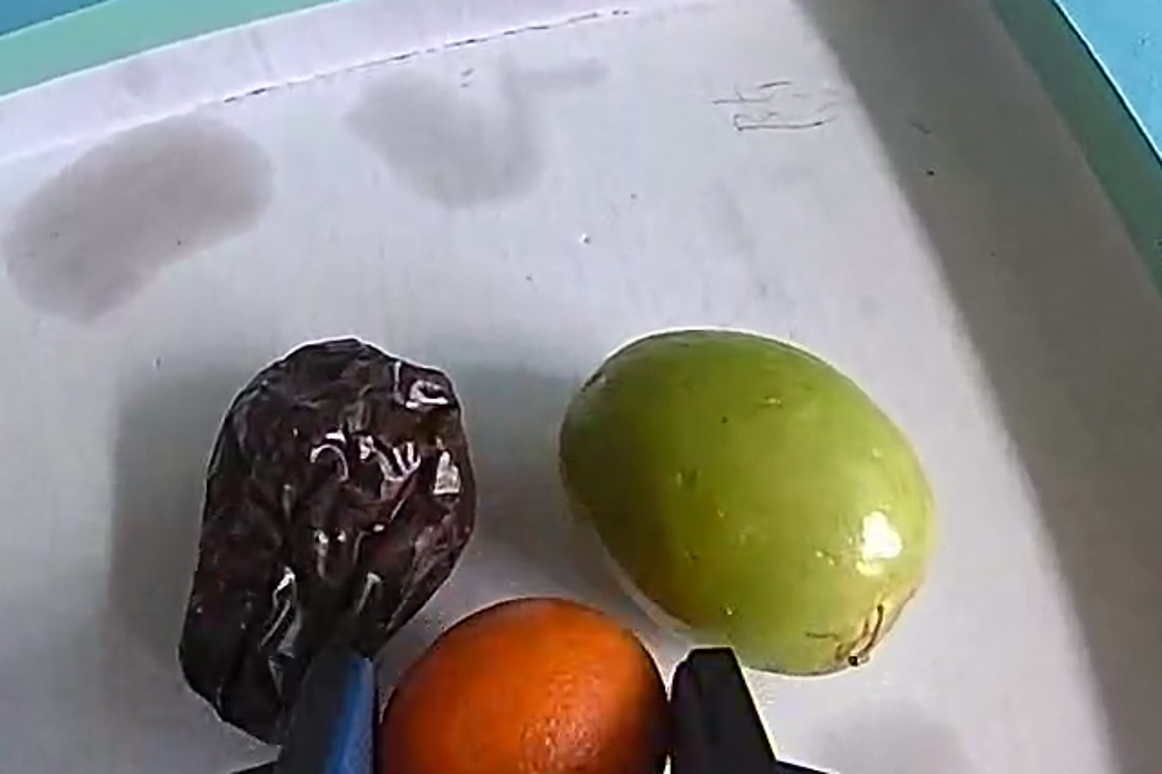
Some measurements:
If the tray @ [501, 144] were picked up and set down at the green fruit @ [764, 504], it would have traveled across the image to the right.
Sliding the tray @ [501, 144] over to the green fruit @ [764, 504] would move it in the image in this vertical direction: down.
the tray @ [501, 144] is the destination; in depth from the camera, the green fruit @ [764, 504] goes farther
